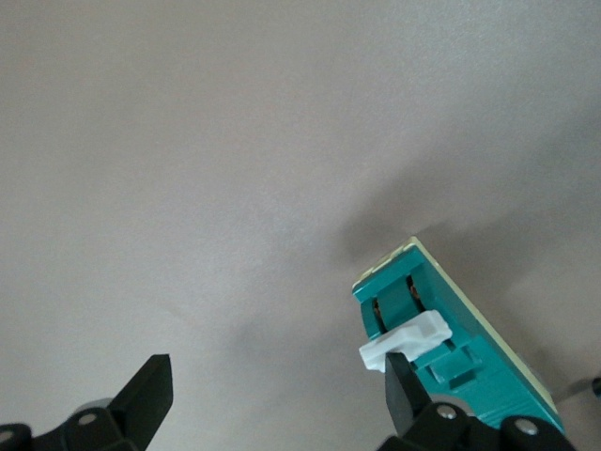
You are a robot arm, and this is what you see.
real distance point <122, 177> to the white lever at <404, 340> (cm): 22
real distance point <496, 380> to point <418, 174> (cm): 11
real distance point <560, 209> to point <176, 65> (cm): 24
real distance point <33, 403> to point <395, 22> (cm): 47
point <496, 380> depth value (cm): 18
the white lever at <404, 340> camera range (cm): 16
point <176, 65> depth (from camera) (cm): 23
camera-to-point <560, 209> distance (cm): 18
